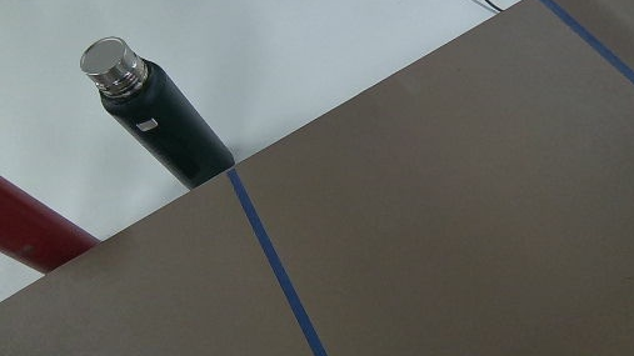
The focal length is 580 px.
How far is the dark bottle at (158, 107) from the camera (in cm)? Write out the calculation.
Physical size ≈ 6.6 cm
Edge pixels: (132, 134), (178, 88)
Apparent size = sqrt((178 - 132)^2 + (134 - 88)^2) = 65 px
Depth = focal length * physical size / apparent size = 580 * 6.6 / 65 = 58.9 cm
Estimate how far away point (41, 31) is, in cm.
96.2
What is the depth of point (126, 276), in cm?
58.1
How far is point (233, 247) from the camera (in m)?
0.576
